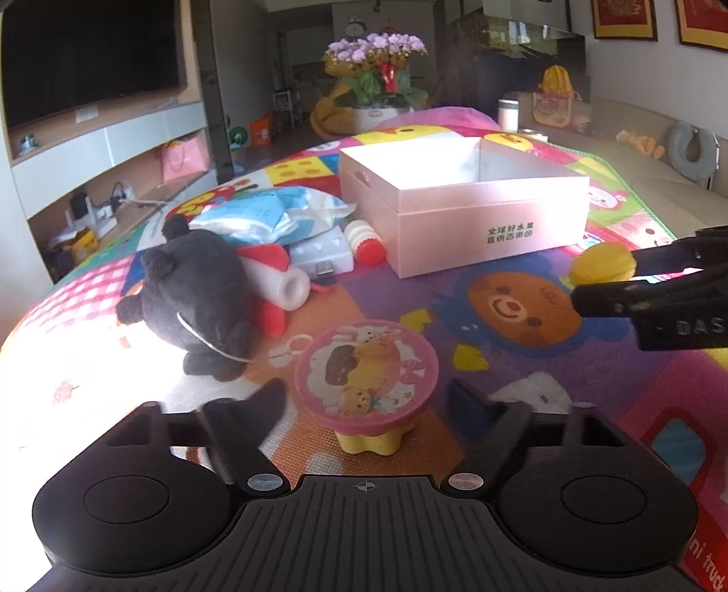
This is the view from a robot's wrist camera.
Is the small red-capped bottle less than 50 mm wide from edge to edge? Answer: yes
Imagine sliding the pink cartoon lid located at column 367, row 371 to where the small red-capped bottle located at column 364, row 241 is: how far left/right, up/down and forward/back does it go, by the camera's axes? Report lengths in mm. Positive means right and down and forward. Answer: [-1, -72, +132]
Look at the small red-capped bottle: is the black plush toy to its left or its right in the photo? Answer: left
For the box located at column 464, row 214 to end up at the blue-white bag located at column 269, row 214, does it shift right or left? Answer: left
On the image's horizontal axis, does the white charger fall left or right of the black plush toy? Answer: right
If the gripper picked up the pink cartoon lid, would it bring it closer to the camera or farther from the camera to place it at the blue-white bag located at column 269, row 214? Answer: farther
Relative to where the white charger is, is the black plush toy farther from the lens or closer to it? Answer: closer
